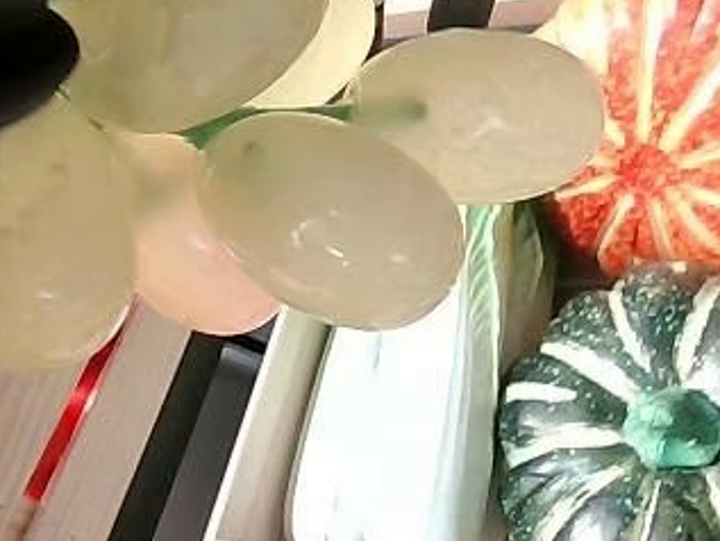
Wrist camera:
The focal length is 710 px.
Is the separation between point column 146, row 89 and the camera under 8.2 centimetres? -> No
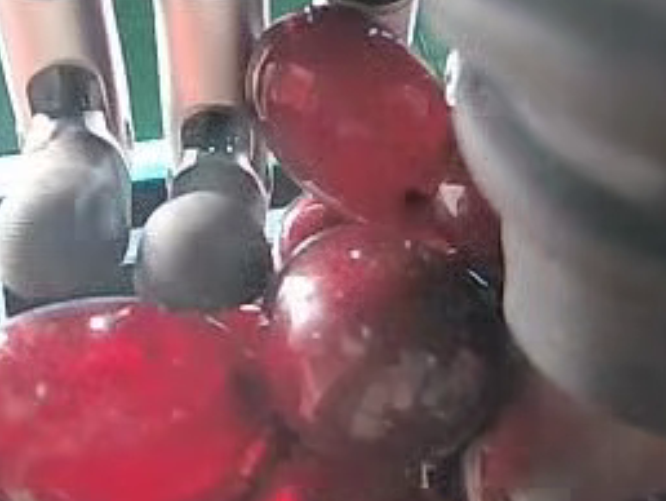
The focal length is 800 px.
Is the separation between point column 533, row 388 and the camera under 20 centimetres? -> Yes
